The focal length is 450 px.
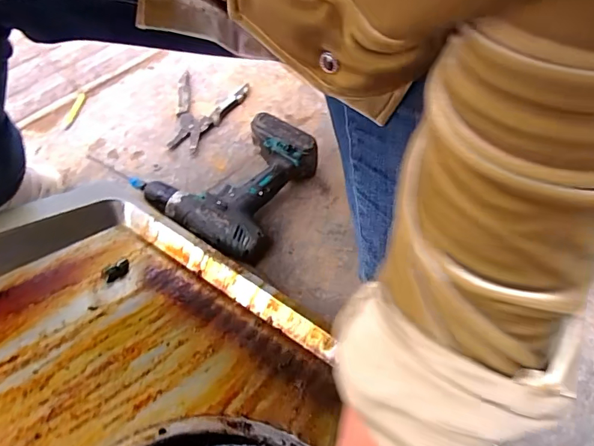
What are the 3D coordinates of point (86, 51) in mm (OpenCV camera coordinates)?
(-379, -308, 811)

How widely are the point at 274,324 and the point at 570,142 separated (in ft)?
1.327

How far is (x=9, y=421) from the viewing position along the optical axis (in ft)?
1.129

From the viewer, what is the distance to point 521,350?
0.200m

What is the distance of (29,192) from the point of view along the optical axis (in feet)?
1.979

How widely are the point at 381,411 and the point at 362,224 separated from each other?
17.8 centimetres

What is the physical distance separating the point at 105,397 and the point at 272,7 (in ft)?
1.117

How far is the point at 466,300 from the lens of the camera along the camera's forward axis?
0.200 meters

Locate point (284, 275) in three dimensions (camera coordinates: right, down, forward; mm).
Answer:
(-17, 71, 610)

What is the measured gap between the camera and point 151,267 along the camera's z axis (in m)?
0.522

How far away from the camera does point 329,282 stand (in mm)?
613

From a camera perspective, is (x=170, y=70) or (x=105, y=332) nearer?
(x=105, y=332)

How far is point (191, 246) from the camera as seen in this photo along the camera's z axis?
21.23 inches

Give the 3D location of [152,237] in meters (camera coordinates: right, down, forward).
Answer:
(-0.180, 0.018, 0.561)

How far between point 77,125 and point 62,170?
0.090 metres

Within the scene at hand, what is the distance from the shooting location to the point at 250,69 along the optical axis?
0.794 meters

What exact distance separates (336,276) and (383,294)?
1.200ft

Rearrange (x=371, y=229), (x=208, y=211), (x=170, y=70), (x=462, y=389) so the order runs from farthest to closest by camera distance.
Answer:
(x=170, y=70), (x=208, y=211), (x=371, y=229), (x=462, y=389)

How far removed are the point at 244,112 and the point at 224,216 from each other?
0.233 metres

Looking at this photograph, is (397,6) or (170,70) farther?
(170,70)

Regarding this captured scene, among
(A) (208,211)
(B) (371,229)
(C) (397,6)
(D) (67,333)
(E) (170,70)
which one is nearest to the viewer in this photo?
(C) (397,6)

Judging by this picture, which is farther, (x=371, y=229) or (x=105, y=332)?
(x=105, y=332)

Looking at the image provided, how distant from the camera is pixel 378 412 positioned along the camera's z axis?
22.6 centimetres
